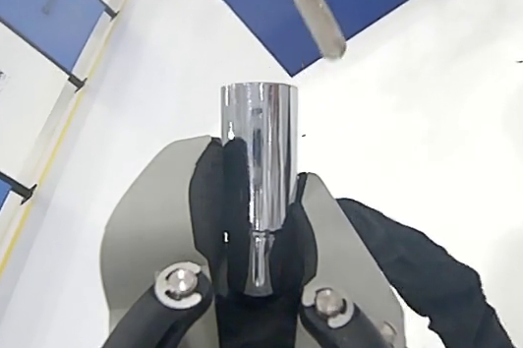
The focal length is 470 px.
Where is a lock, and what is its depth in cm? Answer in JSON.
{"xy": [257, 149], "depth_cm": 11.2}
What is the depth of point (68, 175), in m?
3.145
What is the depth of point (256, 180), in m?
0.112
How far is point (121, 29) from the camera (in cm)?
470.0
